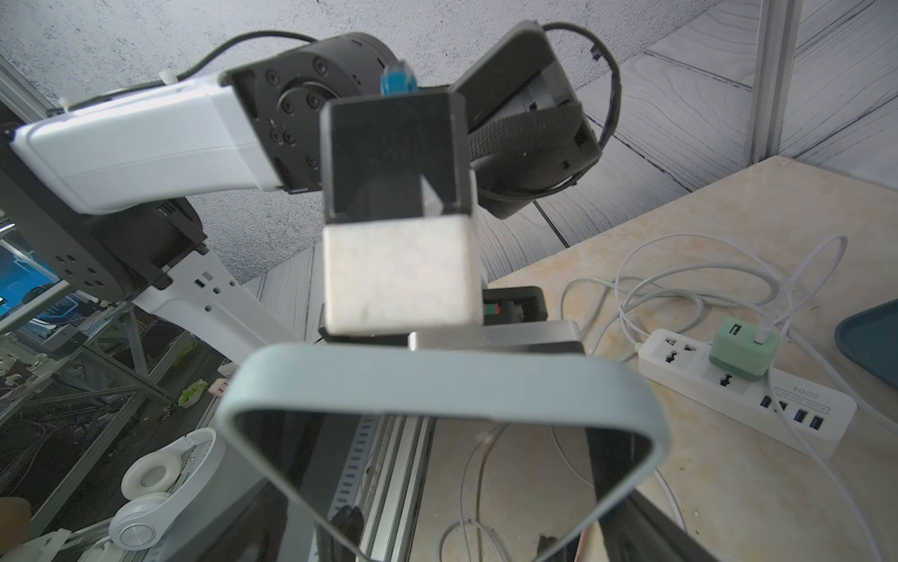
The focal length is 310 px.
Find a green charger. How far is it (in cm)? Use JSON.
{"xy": [740, 356], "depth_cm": 28.6}
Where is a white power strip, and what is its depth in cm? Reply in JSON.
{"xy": [675, 364], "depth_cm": 33.7}
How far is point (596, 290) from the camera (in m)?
0.487
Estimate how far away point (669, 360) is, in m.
0.342
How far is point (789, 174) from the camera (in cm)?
47.5
